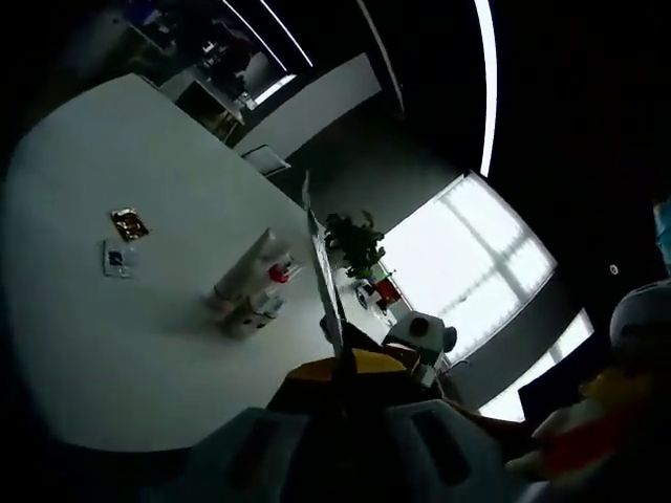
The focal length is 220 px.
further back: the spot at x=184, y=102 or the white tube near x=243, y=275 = The spot at x=184, y=102.
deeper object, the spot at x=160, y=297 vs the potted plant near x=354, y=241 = The potted plant near x=354, y=241.
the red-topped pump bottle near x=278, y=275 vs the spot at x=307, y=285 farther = The spot at x=307, y=285.
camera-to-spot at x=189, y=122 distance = 70 cm.
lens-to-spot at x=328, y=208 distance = 312 cm.
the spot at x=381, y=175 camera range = 297 cm.
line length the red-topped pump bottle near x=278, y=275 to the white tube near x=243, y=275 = 6 cm.
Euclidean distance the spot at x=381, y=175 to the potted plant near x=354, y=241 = 218 cm.
